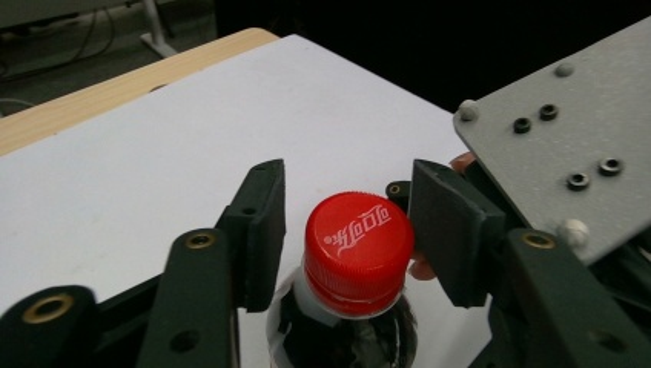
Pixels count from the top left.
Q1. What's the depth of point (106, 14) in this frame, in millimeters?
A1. 1733mm

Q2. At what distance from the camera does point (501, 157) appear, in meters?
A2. 0.100m

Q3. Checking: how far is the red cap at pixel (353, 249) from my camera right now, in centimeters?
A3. 9.8cm

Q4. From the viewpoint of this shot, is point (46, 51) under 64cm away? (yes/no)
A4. no

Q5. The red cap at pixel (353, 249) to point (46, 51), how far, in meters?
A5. 2.021m

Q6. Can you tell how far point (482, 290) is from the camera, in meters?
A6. 0.080m

